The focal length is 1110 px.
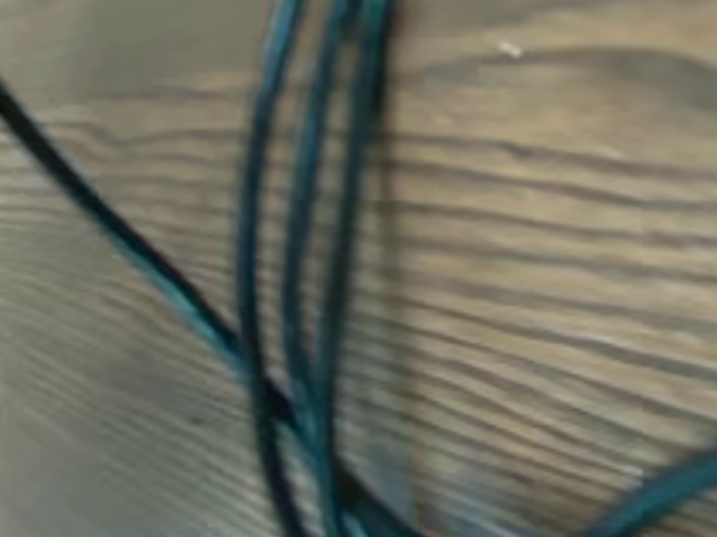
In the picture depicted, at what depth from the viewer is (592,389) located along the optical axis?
16.0cm

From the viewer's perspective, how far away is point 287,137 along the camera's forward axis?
0.226 m

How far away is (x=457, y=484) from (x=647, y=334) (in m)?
0.047

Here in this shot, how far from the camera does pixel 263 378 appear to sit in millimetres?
222

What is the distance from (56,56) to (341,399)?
18.8cm

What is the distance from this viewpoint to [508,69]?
0.572 feet

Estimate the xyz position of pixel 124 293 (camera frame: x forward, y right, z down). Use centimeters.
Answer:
(29.7, -6.3, 0.6)

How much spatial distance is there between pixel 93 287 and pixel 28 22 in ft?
0.367

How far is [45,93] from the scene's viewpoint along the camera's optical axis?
0.353 metres

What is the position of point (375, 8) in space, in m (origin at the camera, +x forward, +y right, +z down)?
(0.198, 0.003, -0.048)

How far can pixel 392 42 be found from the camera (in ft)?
0.653

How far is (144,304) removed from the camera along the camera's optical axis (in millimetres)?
286

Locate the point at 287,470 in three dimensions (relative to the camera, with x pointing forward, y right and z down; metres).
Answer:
(0.222, -0.014, 0.039)

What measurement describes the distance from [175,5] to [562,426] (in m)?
0.160

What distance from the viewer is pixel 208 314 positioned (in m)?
0.252

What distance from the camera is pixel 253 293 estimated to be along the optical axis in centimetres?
22.7
